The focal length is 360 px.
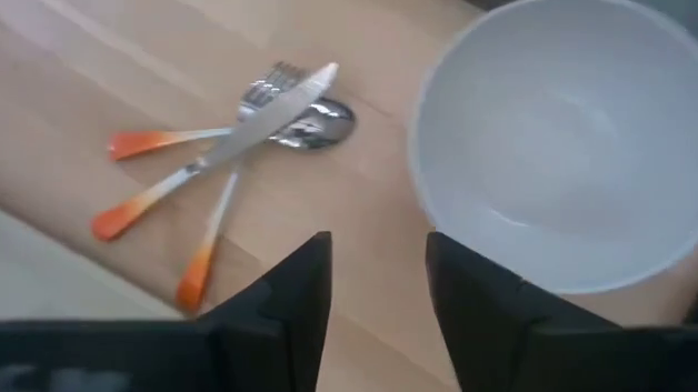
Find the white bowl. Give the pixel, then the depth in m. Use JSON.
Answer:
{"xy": [558, 140], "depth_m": 0.243}

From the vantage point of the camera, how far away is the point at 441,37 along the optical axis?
0.259 m

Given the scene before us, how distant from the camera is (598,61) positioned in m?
0.192

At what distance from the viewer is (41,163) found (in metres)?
0.298

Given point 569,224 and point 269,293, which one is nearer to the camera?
point 269,293

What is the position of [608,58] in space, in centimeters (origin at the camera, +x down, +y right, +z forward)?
(-7.3, 13.8, 18.8)

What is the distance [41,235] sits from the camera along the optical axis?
29.2 centimetres

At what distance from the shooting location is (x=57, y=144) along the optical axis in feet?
0.975

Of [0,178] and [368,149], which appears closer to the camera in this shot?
[368,149]

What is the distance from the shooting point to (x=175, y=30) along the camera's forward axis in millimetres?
288

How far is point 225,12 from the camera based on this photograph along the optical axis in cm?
28.3

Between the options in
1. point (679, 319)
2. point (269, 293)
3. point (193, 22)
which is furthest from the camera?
point (193, 22)

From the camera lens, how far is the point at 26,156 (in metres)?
0.300

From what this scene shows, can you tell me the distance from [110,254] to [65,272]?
0.043m

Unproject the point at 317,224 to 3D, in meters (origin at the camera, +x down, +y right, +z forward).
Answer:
(0.021, -0.023, 0.264)

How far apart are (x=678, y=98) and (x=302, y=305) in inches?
8.32

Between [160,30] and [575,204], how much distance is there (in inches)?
13.45

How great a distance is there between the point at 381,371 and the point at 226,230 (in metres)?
0.154
